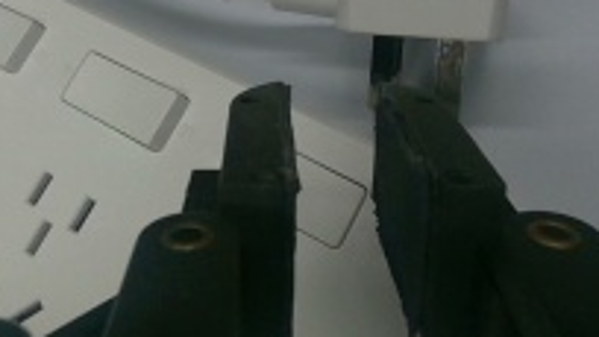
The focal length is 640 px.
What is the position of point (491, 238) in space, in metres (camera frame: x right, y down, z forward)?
(0.022, 0.008, 0.075)

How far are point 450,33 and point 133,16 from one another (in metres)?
0.093

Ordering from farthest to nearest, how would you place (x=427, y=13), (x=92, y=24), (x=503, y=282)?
(x=92, y=24) → (x=427, y=13) → (x=503, y=282)

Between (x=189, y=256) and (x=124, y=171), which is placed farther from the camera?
(x=124, y=171)

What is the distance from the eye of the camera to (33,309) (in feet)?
0.444

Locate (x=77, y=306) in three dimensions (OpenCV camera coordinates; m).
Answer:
(-0.046, 0.028, 0.134)

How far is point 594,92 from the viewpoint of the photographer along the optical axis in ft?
0.488

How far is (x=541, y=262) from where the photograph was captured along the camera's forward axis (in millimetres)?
70

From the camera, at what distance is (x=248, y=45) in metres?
0.167

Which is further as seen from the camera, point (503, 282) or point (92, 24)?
point (92, 24)

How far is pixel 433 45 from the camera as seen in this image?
156 mm

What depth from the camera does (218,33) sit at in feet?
0.556

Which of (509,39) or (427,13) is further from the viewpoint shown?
(509,39)

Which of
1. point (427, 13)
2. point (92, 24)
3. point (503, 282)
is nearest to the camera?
point (503, 282)

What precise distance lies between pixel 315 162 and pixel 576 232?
5.5 centimetres

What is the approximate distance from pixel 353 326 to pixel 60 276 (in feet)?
0.204

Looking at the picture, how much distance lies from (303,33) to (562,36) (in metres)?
0.063

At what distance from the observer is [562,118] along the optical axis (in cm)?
14.9

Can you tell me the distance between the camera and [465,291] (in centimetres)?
7.7

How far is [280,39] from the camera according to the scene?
0.545 feet

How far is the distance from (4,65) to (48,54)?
0.012m

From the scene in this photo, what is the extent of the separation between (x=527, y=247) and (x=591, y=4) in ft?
0.344

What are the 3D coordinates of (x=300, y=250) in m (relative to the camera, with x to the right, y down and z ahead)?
(0.000, 0.015, 0.125)
